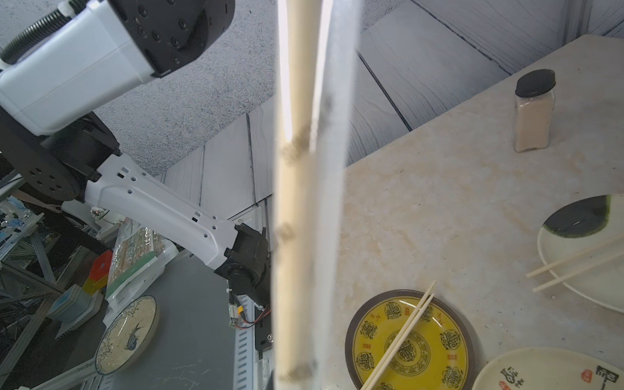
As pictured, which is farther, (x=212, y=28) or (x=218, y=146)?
(x=218, y=146)

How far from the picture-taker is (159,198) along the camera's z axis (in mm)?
331

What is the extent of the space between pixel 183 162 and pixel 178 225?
339 millimetres

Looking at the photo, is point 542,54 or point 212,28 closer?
point 212,28

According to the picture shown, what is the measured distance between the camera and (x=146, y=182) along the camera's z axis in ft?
1.072

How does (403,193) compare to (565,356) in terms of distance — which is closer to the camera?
(565,356)

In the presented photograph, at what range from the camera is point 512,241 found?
37.3 centimetres

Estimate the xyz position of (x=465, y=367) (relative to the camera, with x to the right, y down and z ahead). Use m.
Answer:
(0.168, 0.178, 0.284)

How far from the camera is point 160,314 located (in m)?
0.574

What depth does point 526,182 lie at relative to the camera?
426 mm

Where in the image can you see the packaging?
(329,178)

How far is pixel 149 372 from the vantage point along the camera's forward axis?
0.472 m

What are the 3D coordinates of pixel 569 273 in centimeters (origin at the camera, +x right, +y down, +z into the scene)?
(29.1, 8.5, 31.3)

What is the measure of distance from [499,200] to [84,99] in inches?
21.17

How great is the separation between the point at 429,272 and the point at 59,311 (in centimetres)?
291.0

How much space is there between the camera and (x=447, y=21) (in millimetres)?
580

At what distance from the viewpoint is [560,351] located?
0.865 ft

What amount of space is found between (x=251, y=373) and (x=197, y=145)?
472mm
